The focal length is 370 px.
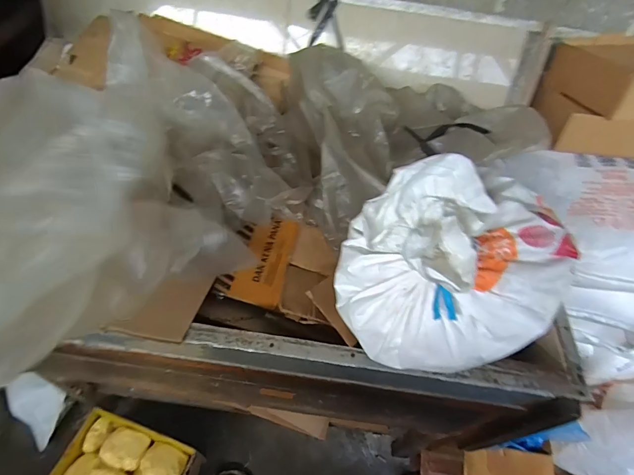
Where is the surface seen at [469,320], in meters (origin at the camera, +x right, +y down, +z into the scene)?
(0.193, 0.105, 0.462)

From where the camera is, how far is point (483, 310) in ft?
1.50

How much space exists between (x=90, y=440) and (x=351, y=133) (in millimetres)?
1212

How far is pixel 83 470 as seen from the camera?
1.11 m

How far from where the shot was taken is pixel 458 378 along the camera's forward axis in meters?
0.58

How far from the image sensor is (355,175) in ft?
2.27

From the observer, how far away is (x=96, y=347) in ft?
2.10

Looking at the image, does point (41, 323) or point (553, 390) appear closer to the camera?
point (41, 323)

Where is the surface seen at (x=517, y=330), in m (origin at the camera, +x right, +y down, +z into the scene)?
(0.255, 0.119, 0.466)

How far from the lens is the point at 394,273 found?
498 mm

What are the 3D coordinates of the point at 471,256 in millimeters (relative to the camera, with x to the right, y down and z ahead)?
(153, 19, 360)

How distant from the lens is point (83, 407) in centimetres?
129.8

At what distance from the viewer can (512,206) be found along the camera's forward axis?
0.46 meters

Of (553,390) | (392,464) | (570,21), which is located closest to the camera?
(553,390)

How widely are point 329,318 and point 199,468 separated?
0.98 metres

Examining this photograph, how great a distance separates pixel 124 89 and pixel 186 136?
165mm

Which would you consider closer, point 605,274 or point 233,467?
point 605,274

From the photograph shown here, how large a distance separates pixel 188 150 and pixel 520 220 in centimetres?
55.3

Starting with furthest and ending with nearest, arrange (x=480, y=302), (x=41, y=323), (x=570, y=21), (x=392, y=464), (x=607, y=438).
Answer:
1. (x=392, y=464)
2. (x=607, y=438)
3. (x=570, y=21)
4. (x=480, y=302)
5. (x=41, y=323)

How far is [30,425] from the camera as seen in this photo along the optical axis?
48.46 inches

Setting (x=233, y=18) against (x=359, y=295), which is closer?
(x=359, y=295)

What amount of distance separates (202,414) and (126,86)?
1.10 m

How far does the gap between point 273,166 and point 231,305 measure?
1.062 ft
